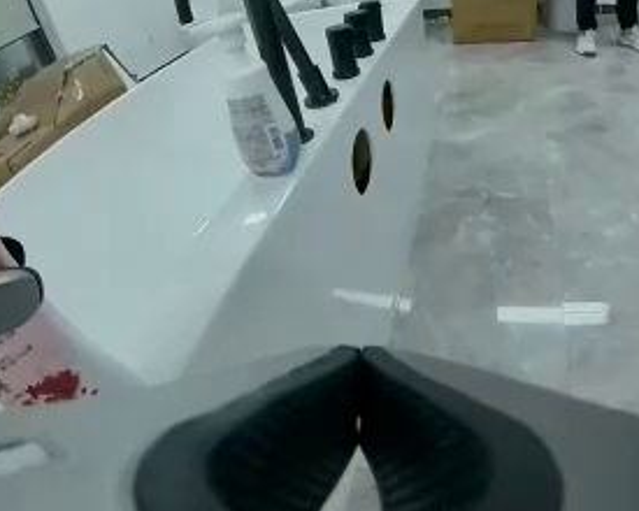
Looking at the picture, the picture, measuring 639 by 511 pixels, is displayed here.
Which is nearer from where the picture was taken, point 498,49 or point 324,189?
point 324,189

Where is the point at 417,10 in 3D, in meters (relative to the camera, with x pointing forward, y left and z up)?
(0.881, -0.292, 0.750)

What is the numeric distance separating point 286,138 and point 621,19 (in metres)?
2.581

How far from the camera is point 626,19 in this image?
54.23 inches

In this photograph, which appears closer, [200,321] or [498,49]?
[200,321]

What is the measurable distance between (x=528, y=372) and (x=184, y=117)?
1.157 meters

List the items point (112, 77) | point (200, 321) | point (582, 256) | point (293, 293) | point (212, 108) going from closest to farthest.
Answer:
point (200, 321) < point (293, 293) < point (582, 256) < point (212, 108) < point (112, 77)

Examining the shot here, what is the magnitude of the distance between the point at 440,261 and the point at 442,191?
30.1cm

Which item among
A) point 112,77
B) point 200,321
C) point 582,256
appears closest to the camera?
point 200,321

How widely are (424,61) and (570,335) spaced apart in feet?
3.051

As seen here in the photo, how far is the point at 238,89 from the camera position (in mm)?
301

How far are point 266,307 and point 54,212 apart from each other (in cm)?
68.1

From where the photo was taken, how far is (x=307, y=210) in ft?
1.313

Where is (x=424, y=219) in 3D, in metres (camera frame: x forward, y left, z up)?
(1.073, -0.329, 0.107)

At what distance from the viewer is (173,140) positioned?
0.985m

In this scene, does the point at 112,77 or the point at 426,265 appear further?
the point at 112,77

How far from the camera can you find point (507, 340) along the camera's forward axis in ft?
2.498

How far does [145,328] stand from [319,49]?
3.743 feet

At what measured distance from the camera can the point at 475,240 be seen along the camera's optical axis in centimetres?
96.4

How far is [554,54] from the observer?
159.2cm

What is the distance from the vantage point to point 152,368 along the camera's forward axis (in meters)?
0.262

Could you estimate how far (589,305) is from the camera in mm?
729

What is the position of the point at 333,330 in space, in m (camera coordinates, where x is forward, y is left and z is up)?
(0.509, -0.019, -0.108)
